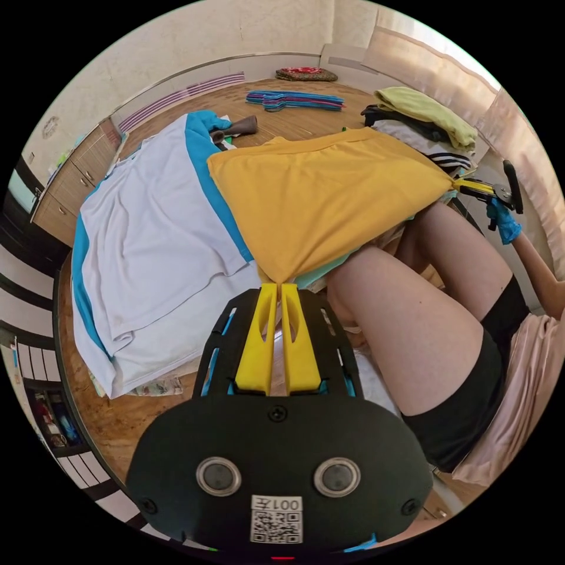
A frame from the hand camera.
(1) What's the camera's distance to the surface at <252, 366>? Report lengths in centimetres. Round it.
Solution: 7 centimetres.
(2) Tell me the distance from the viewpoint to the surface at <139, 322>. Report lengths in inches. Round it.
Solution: 8 inches.
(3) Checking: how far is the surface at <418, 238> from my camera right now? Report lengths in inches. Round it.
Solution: 14 inches.
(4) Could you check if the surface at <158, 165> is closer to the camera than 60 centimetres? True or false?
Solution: True.
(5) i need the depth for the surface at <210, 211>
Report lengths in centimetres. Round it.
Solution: 23 centimetres.
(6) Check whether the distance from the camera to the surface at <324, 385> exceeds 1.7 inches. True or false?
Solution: True.
